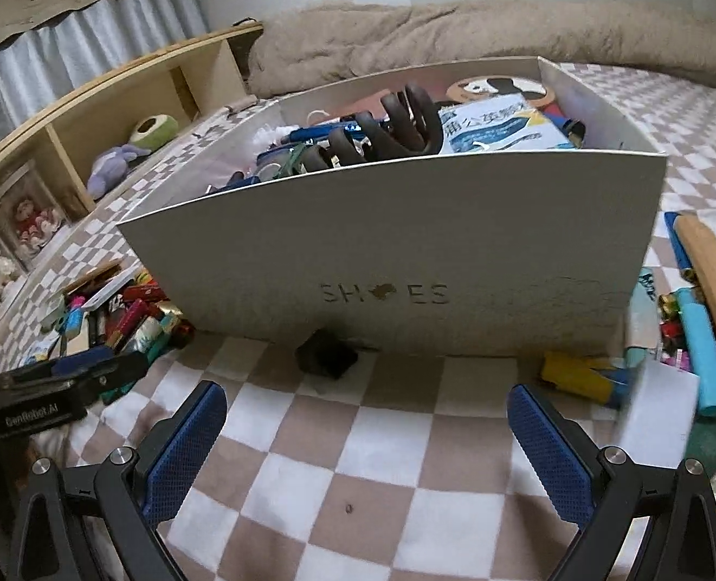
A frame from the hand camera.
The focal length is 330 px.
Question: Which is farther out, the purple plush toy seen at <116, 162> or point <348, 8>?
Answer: Probably point <348, 8>.

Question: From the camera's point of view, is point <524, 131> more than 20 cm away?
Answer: No.

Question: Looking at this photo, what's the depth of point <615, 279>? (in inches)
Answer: Roughly 4.3 in.

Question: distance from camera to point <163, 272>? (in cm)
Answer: That's 20.6 cm.

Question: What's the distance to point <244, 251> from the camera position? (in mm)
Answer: That's 162 mm.

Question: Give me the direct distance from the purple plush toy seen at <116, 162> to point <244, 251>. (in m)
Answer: Close to 0.782 m.

